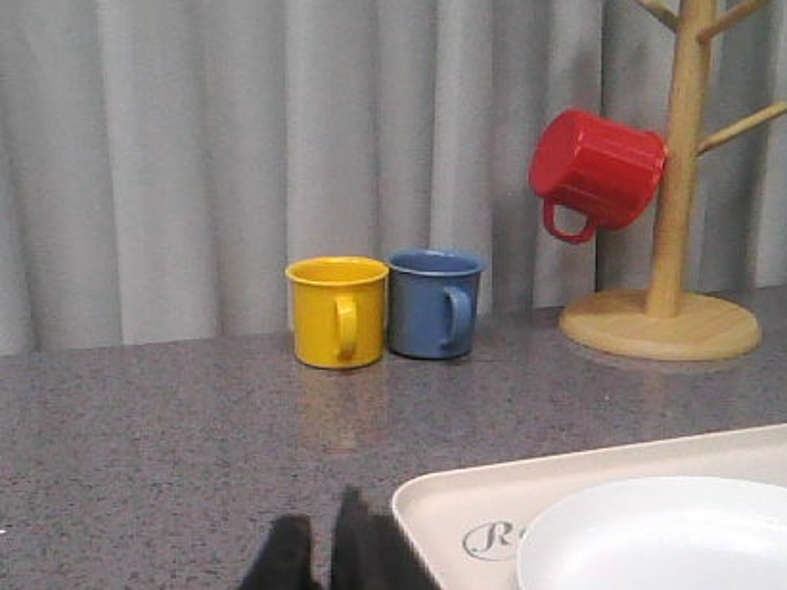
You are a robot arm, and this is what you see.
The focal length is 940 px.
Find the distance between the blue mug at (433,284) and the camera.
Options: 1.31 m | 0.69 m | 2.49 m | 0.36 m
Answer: 0.69 m
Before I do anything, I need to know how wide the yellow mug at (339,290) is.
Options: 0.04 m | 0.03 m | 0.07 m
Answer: 0.07 m
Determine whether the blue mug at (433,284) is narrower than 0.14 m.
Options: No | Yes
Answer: Yes
